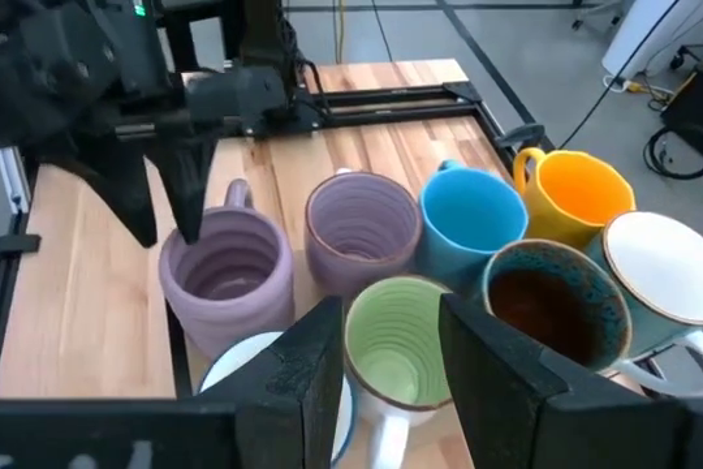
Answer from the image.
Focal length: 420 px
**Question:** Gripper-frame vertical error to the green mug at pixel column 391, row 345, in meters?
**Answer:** down by 0.128 meters

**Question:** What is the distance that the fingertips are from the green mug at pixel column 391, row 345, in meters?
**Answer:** 0.210 meters

